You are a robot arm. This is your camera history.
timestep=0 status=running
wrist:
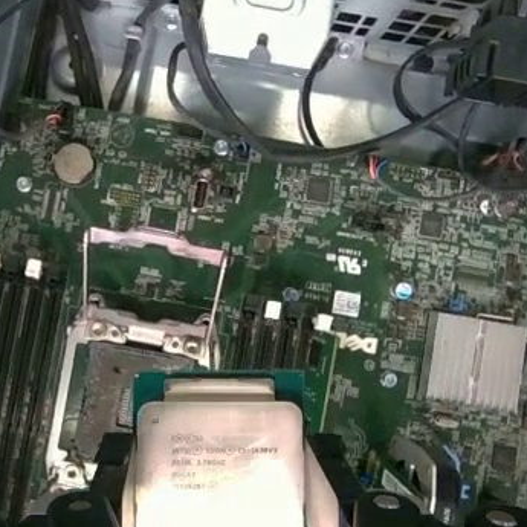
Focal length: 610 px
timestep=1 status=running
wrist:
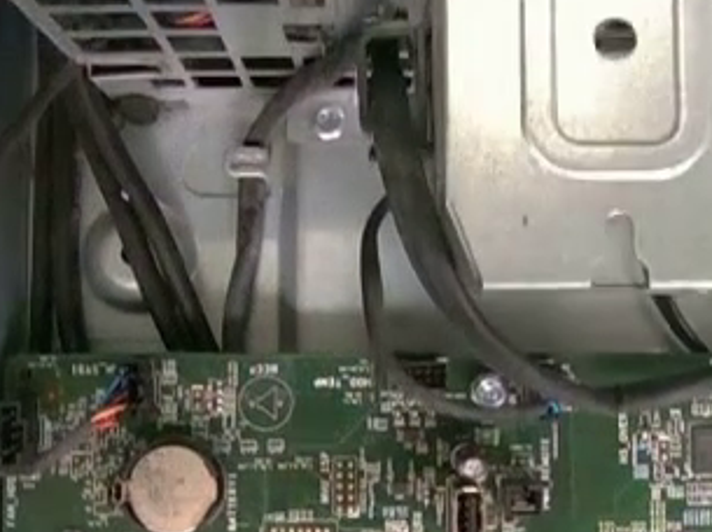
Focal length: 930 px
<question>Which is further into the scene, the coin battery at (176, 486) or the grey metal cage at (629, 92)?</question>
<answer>The coin battery.</answer>
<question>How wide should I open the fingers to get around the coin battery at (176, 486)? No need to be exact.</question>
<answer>2 cm.</answer>
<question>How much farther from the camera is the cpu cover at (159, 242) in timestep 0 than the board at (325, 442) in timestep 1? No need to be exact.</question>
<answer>9 cm.</answer>
